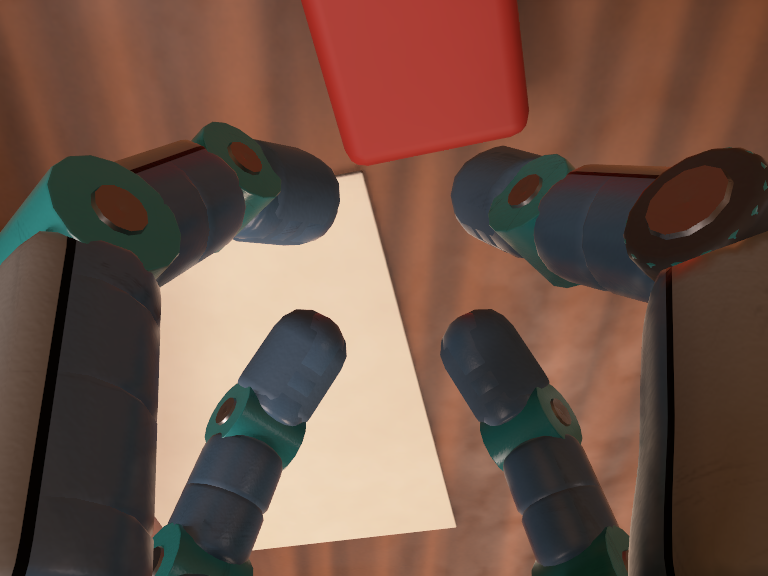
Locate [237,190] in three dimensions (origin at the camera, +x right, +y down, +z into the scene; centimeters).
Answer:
(-1.9, -1.3, 9.0)

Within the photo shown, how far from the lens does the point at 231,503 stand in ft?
0.379

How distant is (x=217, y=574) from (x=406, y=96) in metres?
0.177

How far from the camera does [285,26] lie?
0.892ft

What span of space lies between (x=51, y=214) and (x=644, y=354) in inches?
2.21

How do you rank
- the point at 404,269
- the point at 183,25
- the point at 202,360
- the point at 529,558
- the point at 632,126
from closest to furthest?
the point at 183,25 < the point at 632,126 < the point at 404,269 < the point at 202,360 < the point at 529,558

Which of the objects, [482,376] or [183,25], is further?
[183,25]

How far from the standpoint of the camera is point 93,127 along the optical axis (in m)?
0.299

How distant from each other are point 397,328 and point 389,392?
0.049 meters

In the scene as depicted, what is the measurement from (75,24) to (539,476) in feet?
0.832

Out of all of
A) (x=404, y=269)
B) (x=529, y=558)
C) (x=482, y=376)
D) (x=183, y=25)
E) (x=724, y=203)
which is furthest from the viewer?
(x=529, y=558)

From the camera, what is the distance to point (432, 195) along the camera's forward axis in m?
0.318

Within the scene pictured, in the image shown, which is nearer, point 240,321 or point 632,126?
point 632,126

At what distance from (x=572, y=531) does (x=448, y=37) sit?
0.170 m

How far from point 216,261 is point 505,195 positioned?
0.261 metres

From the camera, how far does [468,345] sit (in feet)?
0.419

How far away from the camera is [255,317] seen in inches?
14.20

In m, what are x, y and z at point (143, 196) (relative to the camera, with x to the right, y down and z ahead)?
(-0.026, -0.010, 0.074)

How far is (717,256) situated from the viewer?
61mm

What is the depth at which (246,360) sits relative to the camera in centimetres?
38.0

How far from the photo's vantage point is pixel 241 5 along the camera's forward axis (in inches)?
10.52

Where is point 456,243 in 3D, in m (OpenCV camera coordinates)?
(0.035, -0.021, 0.334)

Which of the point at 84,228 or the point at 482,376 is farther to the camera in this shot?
the point at 482,376
